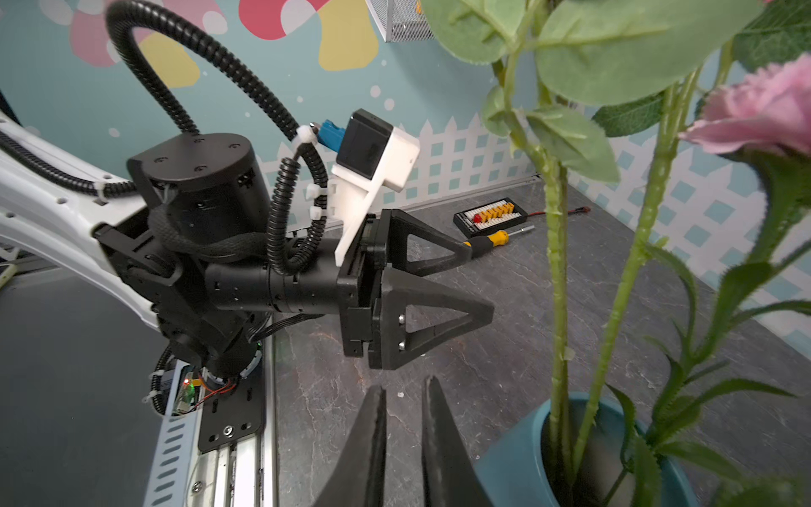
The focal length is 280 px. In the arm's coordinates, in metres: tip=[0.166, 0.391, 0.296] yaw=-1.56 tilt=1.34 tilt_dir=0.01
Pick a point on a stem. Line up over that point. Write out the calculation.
Stem: pixel (665, 141)
Going straight down, the gripper lands: below the image
Gap right in the image ≈ 0.103 m
Gap up in the image ≈ 0.069 m
Image right, in the arm's axes = (cos(yaw), sin(yaw)) = (cos(-1.56), sin(-1.56)) = (0.011, -1.000)
Image up, in the arm's axes = (-sin(yaw), cos(yaw)) = (1.000, 0.011)
Move = gap right · image right + gap up · image up = 0.103 · (0.011, -1.000) + 0.069 · (1.000, 0.011) = (0.070, -0.102) m
Target = tip + move = (0.166, 0.391) + (0.070, -0.102) = (0.236, 0.289) m
Length of the move = √(0.070² + (-0.102)²) = 0.124 m
Lined up before moving (within 0.02 m)? 0.124 ≥ 0.02, so no
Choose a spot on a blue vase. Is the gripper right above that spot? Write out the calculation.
Blue vase: pixel (511, 472)
Going straight down, the gripper lands: below the image
Gap right in the image ≈ 0.063 m
Gap up in the image ≈ 0.006 m
Image right, in the arm's axes = (cos(yaw), sin(yaw)) = (cos(-1.56), sin(-1.56)) = (0.011, -1.000)
Image up, in the arm's axes = (-sin(yaw), cos(yaw)) = (1.000, 0.011)
Move = gap right · image right + gap up · image up = 0.063 · (0.011, -1.000) + 0.006 · (1.000, 0.011) = (0.007, -0.063) m
Target = tip + move = (0.166, 0.391) + (0.007, -0.063) = (0.173, 0.328) m
Length of the move = √(0.007² + (-0.063)²) = 0.063 m
Lined up (within 0.02 m)? 0.063 ≥ 0.02, so no
